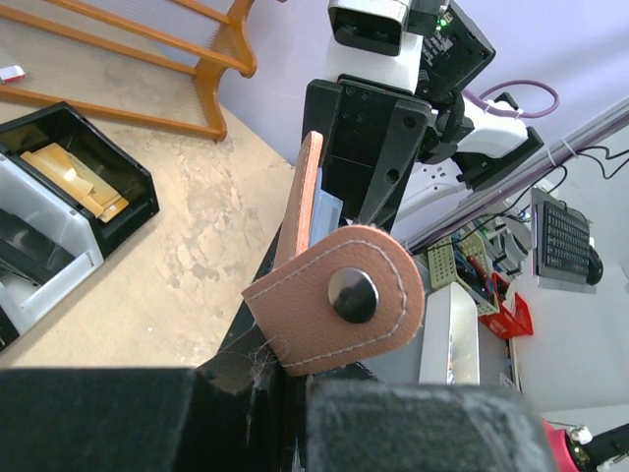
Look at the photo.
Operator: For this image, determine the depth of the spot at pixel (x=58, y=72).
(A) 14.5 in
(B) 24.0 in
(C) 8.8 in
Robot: (B) 24.0 in
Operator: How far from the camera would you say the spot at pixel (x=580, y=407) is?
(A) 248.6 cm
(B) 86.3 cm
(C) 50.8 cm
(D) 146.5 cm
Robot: (A) 248.6 cm
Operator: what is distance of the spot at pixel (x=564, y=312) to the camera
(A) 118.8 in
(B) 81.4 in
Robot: (A) 118.8 in
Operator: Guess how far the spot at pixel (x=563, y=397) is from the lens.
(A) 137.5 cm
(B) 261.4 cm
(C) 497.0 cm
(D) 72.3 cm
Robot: (B) 261.4 cm
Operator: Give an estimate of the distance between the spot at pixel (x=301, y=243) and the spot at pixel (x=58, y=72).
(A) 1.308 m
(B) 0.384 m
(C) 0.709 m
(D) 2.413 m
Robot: (C) 0.709 m
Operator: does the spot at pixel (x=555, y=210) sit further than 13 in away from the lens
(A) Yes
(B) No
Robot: (A) Yes
